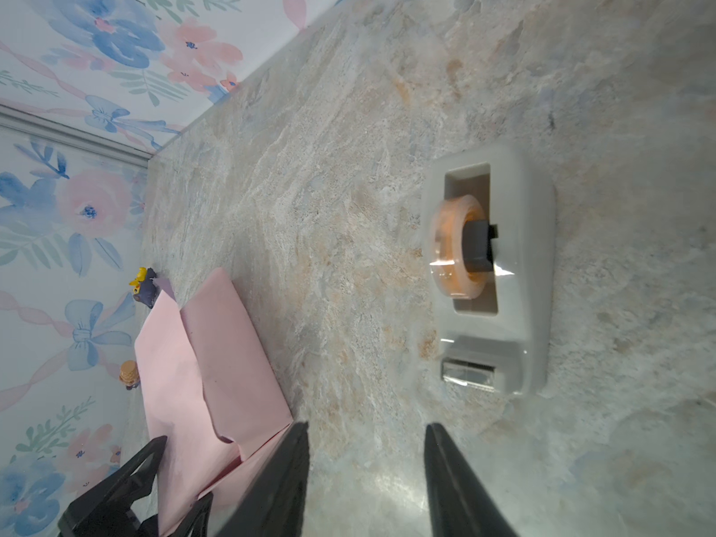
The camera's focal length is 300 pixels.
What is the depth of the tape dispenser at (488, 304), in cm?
13.0
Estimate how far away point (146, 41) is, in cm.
39.8
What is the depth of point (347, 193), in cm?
27.1
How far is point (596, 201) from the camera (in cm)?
15.2
